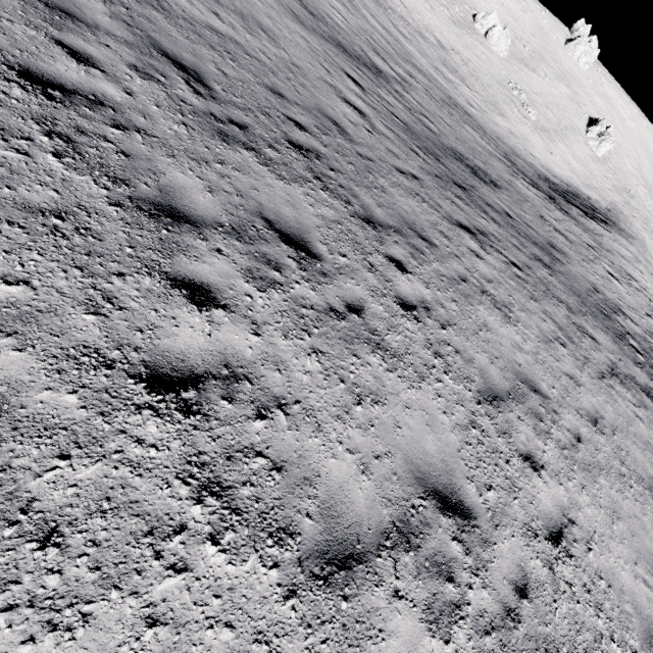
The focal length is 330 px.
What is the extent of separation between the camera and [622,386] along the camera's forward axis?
10.2m

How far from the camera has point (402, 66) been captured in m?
22.0

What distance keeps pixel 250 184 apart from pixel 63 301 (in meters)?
3.30

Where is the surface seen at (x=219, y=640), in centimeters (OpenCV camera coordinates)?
(-73, 216, 225)

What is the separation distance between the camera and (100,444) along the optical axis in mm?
2428

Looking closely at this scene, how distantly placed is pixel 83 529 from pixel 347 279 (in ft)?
13.9

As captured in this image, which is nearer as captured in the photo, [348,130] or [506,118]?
[348,130]

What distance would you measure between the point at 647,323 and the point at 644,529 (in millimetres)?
16711

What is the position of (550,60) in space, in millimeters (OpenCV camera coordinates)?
(39549, -46936, 57656)

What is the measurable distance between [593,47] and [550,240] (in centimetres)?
7793

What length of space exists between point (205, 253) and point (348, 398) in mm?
2449

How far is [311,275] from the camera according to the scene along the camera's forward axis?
4.80 m

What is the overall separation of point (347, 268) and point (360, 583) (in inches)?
161

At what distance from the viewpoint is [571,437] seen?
6723 mm

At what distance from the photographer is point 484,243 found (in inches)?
403

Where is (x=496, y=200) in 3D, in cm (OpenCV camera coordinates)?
(779, -578, 1497)

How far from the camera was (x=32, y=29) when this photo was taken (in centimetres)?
433

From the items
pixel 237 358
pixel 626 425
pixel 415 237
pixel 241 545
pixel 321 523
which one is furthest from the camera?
pixel 626 425

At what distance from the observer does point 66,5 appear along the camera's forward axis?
199 inches

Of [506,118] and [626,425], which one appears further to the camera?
[506,118]

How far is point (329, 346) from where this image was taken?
424cm

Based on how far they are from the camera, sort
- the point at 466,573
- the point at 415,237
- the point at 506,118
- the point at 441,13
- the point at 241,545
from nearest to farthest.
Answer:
the point at 241,545
the point at 466,573
the point at 415,237
the point at 506,118
the point at 441,13

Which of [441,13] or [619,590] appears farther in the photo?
[441,13]
